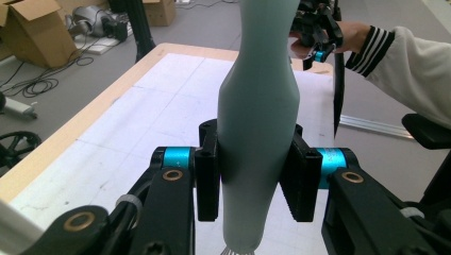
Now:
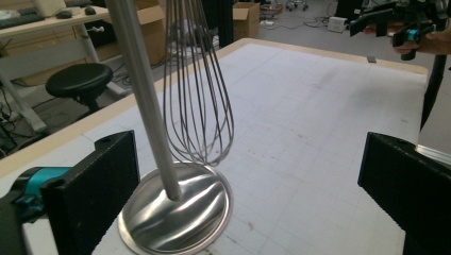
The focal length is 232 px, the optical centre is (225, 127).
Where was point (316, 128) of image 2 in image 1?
hidden
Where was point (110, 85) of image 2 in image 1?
[8, 104]
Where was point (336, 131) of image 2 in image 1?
hidden
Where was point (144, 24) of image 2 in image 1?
[33, 20]
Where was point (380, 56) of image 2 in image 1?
hidden
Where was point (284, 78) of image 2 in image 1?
[210, 98]
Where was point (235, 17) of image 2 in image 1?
[146, 1]
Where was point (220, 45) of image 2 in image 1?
[136, 40]
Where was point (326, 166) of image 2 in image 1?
hidden
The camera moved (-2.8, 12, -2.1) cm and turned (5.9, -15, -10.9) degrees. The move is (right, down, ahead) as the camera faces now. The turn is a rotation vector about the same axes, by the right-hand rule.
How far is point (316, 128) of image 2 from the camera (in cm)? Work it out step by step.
Match in image 1: hidden, so can't triangulate
Estimated depth ~ 41.6 cm
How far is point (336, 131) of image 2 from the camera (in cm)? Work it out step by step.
Match in image 1: hidden, so can't triangulate
Estimated depth ~ 40.6 cm
